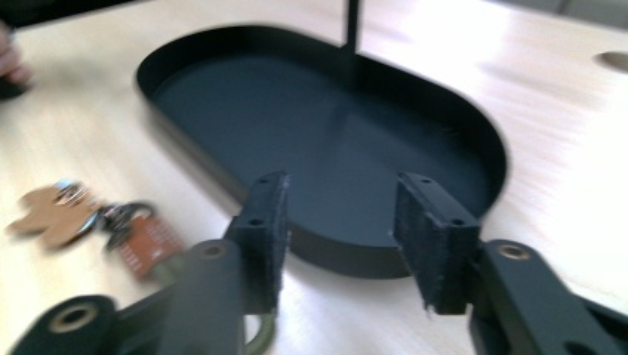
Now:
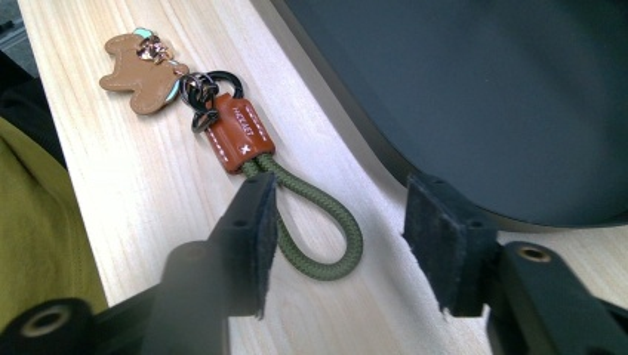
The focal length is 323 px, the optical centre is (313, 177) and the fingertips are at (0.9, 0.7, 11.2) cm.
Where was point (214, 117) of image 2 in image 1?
[126, 234]
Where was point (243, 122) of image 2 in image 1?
[156, 233]
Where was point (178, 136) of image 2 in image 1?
[88, 262]
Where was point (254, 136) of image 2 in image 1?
[164, 243]
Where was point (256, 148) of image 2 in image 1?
[167, 252]
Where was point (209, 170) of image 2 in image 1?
[117, 287]
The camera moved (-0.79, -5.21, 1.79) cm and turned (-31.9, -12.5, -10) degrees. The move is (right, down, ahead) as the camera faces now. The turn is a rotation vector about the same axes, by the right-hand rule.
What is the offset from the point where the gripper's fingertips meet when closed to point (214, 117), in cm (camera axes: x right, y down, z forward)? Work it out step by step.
Same point in image 1: (126, 234)
Lens distortion: small
With the camera's turn undone = (126, 234) rotated by (31.9, 12.5, 10) degrees = (210, 23)
Shift in y = 23 − 117 = -94 px
Pixels from centre = 23 − 177 = -154 px
Depth = (focal length × move down − pixels from centre × move ahead) / shift = (323 × (-5.21) − (-154) × 1.79) / (-94) = (-1682.83 − (-275.66)) / (-94) = -1407.17 / (-94) = 15.0 cm
Right of the camera = (x − centre x) × depth / focal length = (214 − 313) × 15.0 / 323 = -4.6 cm
Down from the camera = (y − centre y) × depth / focal length = (117 − 177) × 15.0 / 323 = -2.8 cm
From the fingertips = (right, down, depth) − fingertips = (-4.6, -2.8, 15.0) − (0.9, 0.7, 11.2) = (-5.5, -3.5, 3.8) cm
Between the fingers? no
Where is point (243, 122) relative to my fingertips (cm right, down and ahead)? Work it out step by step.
Same point in image 1: (156, 233)
Lens distortion: small
With the camera's turn undone = (156, 233) rotated by (31.9, 12.5, 10) degrees = (237, 26)
Shift in y = 26 − 122 = -96 px
Pixels from centre = 26 − 177 = -151 px
Depth = (focal length × move down − pixels from centre × move ahead) / shift = (323 × (-5.21) − (-151) × 1.79) / (-96) = (-1682.83 − (-270.29)) / (-96) = -1412.54 / (-96) = 14.7 cm
Right of the camera = (x − centre x) × depth / focal length = (243 − 313) × 14.7 / 323 = -3.2 cm
Down from the camera = (y − centre y) × depth / focal length = (122 − 177) × 14.7 / 323 = -2.5 cm
From the fingertips = (right, down, depth) − fingertips = (-3.2, -2.5, 14.7) − (0.9, 0.7, 11.2) = (-4.1, -3.2, 3.5) cm
Between the fingers? no
